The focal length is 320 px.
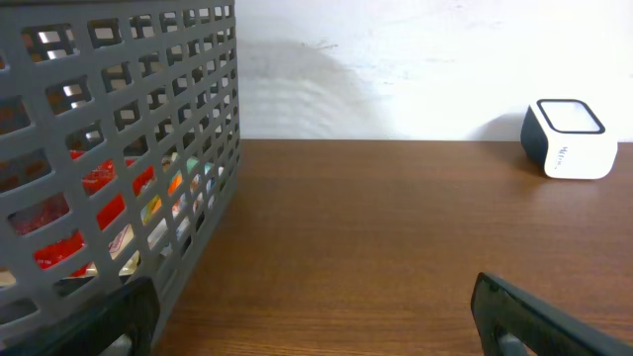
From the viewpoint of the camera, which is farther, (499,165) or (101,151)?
(499,165)

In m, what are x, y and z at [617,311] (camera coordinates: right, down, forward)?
(0.264, 0.117, 0.280)

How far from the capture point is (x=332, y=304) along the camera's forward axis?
0.978ft

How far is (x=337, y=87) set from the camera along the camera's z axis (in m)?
0.593

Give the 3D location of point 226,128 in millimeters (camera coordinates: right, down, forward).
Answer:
(-107, -60, 383)

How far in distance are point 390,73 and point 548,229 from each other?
0.347 metres

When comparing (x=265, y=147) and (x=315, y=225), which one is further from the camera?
(x=265, y=147)

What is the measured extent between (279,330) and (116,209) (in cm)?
16.4

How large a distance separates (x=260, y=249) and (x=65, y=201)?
229mm

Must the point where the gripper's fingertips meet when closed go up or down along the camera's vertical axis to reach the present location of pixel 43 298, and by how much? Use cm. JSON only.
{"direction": "down", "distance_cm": 2.1}

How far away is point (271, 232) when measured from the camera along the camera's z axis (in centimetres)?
39.0

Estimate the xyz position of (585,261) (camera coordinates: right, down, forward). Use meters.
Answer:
(0.280, 0.087, 0.332)

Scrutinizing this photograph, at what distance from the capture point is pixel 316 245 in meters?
0.368

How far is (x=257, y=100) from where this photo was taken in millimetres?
621

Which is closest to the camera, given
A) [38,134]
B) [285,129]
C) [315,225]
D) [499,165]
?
[38,134]

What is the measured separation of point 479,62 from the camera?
547mm

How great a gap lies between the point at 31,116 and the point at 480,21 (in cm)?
58.9

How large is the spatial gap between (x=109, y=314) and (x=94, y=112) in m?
0.131

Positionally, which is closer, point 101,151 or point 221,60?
point 101,151

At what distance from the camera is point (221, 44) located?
13.23 inches

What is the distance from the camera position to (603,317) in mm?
276

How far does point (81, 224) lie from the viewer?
0.531 feet

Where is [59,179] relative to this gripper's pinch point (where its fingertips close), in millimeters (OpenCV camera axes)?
(-119, -33, 53)

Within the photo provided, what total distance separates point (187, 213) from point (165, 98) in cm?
10.8

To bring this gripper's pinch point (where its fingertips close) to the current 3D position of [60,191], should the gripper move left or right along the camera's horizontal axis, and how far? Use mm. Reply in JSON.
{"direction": "left", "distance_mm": 120}

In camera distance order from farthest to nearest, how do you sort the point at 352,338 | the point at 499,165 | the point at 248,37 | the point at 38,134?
the point at 248,37 > the point at 499,165 > the point at 352,338 > the point at 38,134

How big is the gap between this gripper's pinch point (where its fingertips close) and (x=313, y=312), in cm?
21.4
